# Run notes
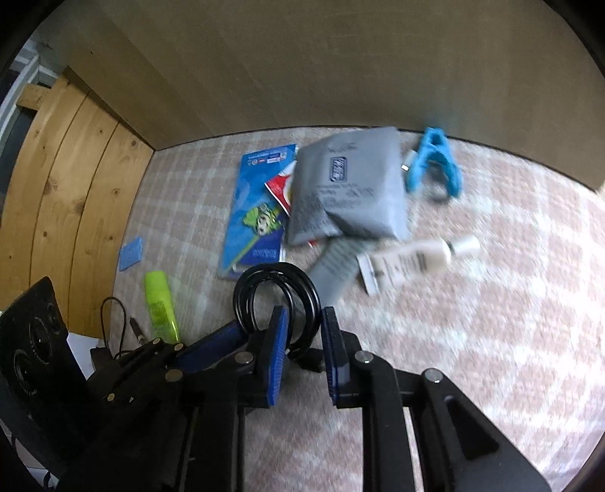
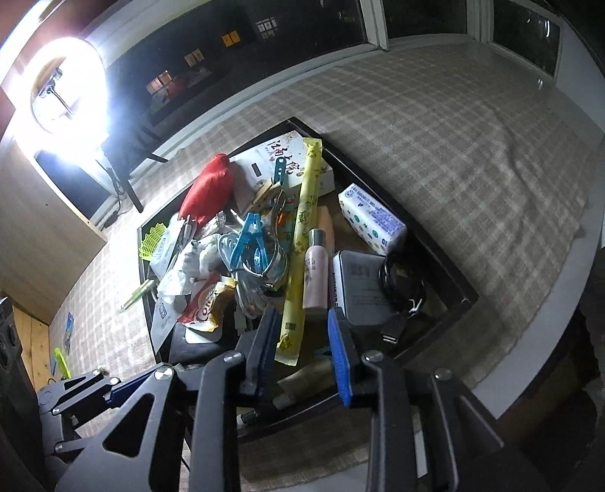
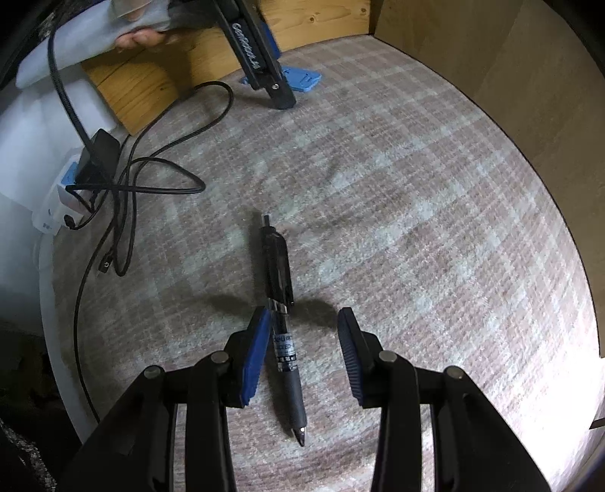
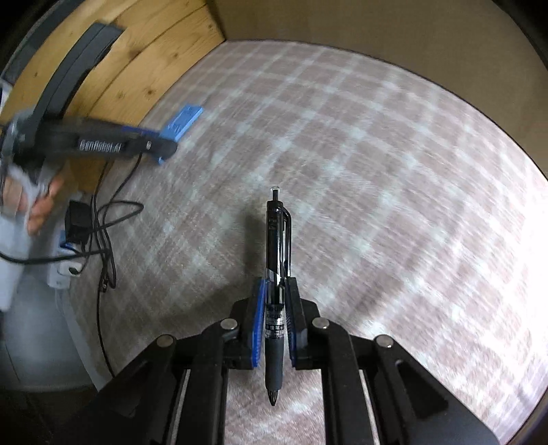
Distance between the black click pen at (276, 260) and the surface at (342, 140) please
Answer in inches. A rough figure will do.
6 inches.

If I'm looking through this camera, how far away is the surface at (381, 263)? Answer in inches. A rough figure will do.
6 inches.

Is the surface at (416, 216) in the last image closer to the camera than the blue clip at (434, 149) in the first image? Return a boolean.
False

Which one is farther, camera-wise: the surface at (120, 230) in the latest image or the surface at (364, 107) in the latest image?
The surface at (120, 230) in the latest image.

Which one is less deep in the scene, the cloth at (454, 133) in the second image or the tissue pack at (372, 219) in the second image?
The tissue pack.

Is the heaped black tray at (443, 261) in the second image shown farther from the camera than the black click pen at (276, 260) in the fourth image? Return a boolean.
True

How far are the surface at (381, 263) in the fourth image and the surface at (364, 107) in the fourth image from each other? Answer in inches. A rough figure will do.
7 inches.

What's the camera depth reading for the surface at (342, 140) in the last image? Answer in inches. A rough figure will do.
7 inches.

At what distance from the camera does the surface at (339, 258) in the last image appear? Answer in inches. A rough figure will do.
6 inches.

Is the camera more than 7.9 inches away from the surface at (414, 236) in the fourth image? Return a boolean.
False

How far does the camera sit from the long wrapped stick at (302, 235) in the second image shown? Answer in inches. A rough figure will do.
9 inches.

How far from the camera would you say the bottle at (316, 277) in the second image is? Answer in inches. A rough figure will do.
8 inches.

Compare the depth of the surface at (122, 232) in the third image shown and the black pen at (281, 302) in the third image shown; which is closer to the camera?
The black pen at (281, 302) in the third image shown.

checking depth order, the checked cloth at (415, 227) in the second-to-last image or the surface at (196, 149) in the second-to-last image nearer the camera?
The checked cloth at (415, 227) in the second-to-last image.

